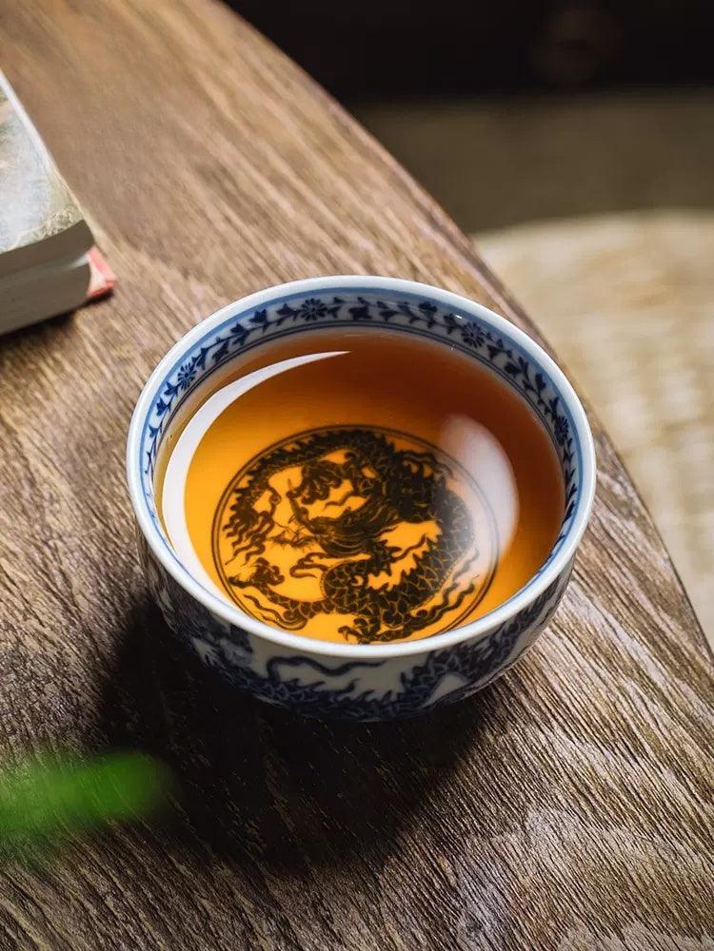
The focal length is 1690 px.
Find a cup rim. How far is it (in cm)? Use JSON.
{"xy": [336, 647], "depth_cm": 29.2}
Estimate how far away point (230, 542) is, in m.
0.34
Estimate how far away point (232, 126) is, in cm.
43.0
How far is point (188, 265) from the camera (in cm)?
40.1
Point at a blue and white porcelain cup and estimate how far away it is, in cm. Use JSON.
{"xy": [328, 660], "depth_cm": 29.4}
